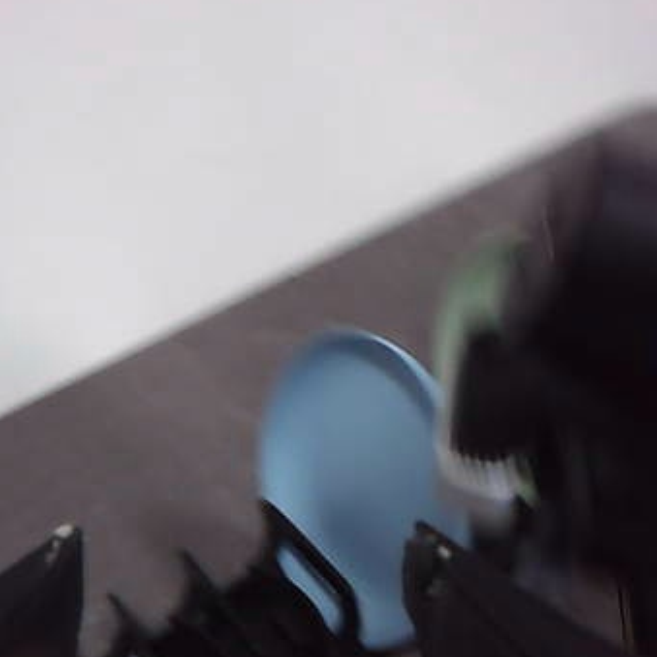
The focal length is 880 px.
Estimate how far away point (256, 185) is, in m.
0.914
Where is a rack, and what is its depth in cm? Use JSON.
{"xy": [214, 656], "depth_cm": 57.4}
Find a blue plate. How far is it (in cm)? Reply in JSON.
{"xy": [357, 473], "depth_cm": 58.7}
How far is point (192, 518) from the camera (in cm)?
71.8
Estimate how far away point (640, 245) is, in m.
0.216
